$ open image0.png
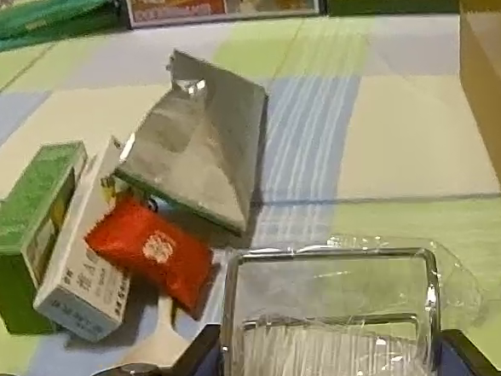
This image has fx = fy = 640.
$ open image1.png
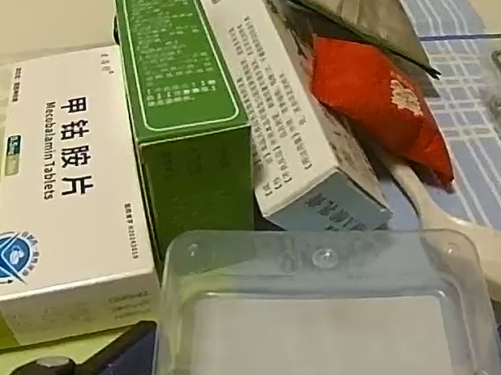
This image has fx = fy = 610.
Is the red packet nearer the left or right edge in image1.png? right
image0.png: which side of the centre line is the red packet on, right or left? left
